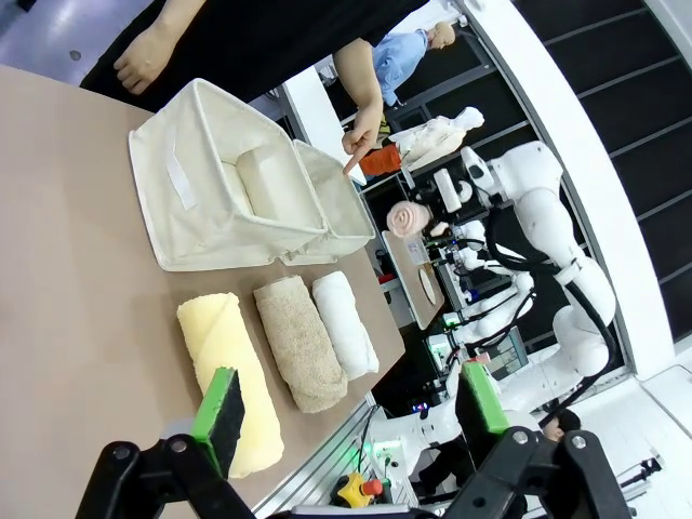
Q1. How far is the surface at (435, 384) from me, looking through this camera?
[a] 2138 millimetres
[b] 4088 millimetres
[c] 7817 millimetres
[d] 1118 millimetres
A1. a

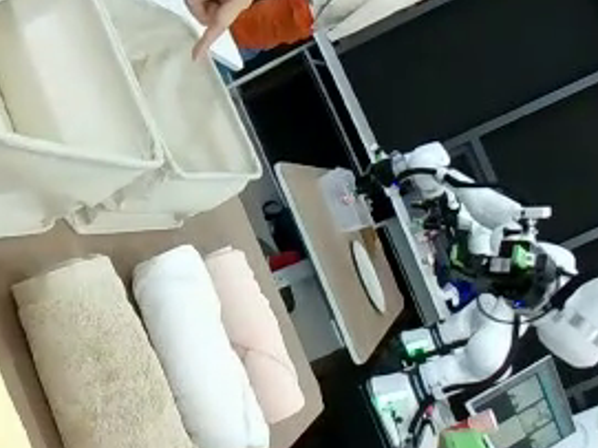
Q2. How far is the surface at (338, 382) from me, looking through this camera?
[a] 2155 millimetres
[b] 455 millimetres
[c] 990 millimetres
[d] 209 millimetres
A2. a

